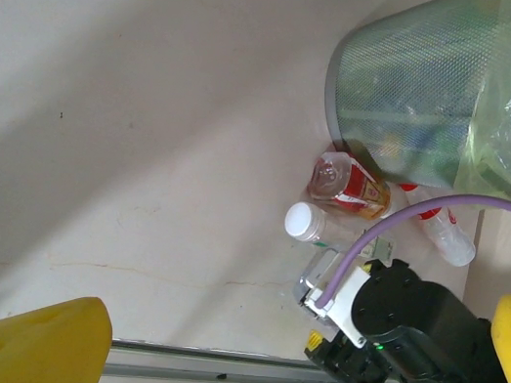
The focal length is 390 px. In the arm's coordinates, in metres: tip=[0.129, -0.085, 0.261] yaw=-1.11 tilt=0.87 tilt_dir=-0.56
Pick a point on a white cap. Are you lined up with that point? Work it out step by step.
White cap: pixel (305, 219)
Spot straight below the gripper: (47, 215)
Error right in the picture ≈ 0.220 m
Error up in the picture ≈ -0.024 m
Picture right, in the arm's axes = (cos(yaw), sin(yaw)) = (cos(-1.11), sin(-1.11)) = (0.445, -0.896)
Picture up, in the arm's axes = (-sin(yaw), cos(yaw)) = (0.896, 0.445)
Move = error right * picture right + error up * picture up = 0.220 * (0.445, -0.896) + (-0.024) * (0.896, 0.445) = (0.076, -0.208) m
Goal = tip + move = (0.129, -0.085) + (0.076, -0.208) = (0.205, -0.293) m
Length of the move = sqrt(0.076^2 + (-0.208)^2) = 0.221 m
Lined up (within 0.02 m)? 0.221 >= 0.02, so no
